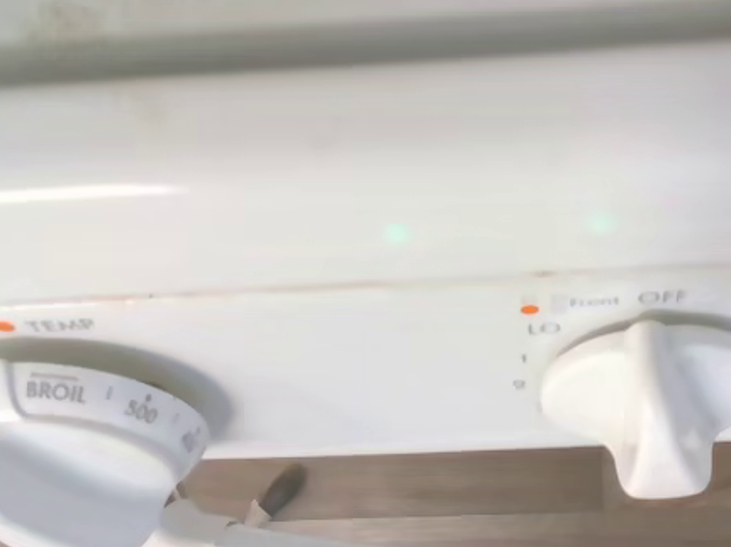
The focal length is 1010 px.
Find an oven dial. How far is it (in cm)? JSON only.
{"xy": [46, 468], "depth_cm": 21.0}
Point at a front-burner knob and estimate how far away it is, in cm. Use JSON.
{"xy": [660, 400], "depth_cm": 20.0}
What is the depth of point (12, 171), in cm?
17.5
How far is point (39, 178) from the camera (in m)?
0.17
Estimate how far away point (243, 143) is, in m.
0.17
